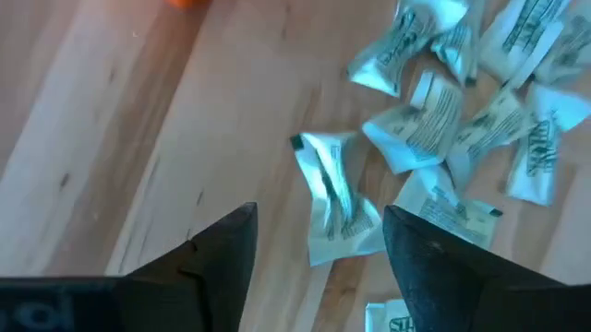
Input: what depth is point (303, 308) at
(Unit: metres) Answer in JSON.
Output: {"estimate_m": 0.131}
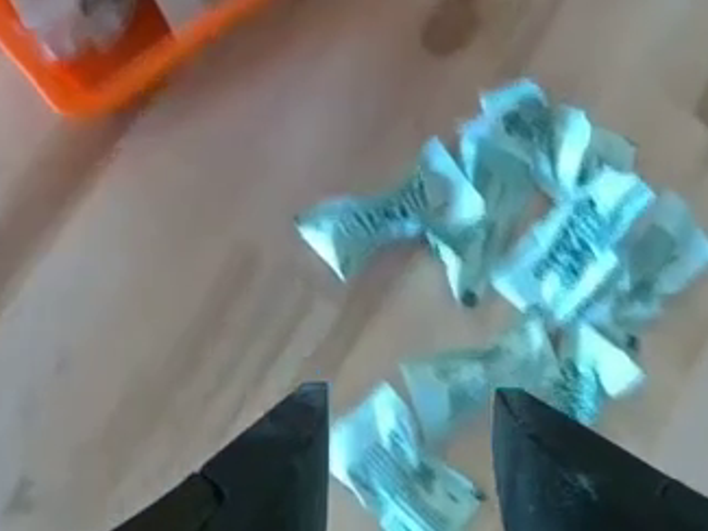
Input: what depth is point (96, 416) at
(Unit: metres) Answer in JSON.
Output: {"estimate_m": 0.214}
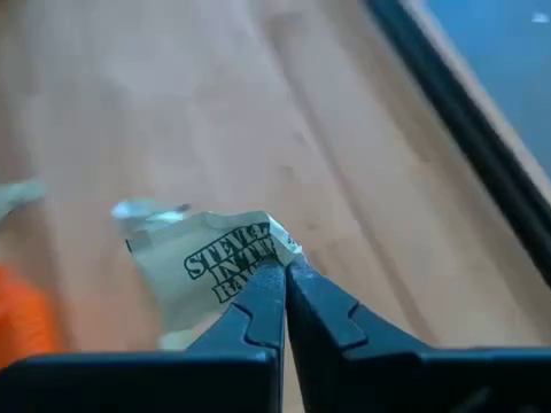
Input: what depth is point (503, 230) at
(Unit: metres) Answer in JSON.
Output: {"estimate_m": 0.274}
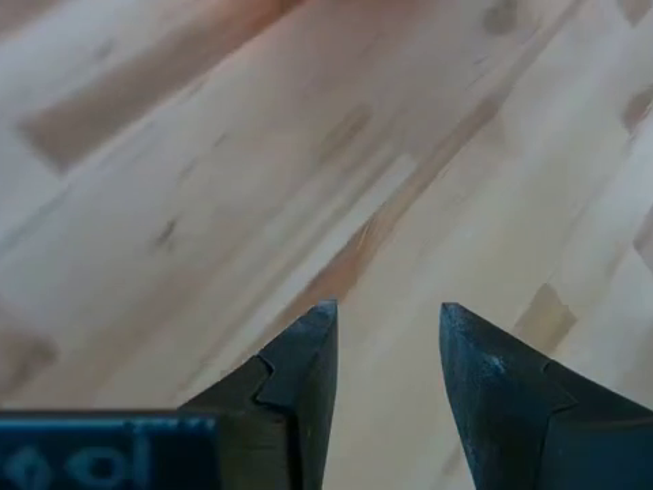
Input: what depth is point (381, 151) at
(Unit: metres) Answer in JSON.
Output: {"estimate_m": 0.200}
